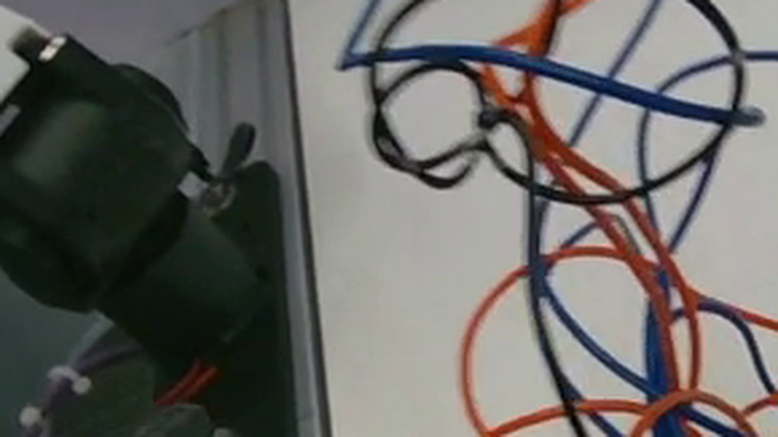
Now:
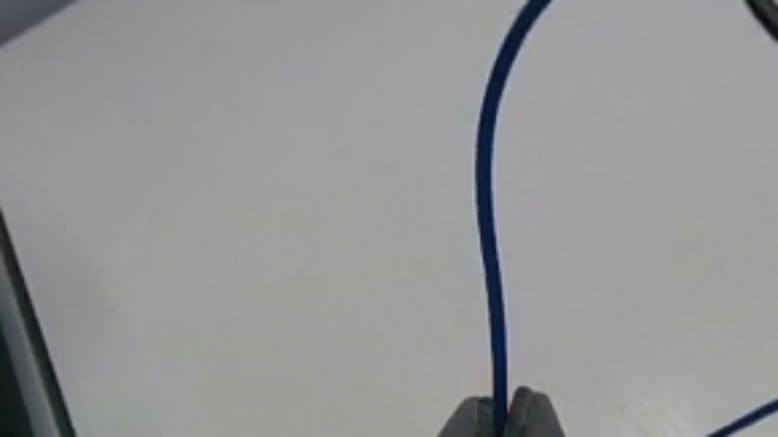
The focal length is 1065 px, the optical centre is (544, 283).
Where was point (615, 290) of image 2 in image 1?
out of view
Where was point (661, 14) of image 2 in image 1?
out of view
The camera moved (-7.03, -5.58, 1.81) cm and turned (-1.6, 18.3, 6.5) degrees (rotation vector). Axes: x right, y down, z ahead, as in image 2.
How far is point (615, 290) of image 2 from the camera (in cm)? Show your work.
Same point in image 1: out of view, so can't triangulate
Estimated depth ~ 39.0 cm
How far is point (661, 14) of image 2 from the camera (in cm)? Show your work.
Same point in image 1: out of view, so can't triangulate
Estimated depth ~ 45.8 cm
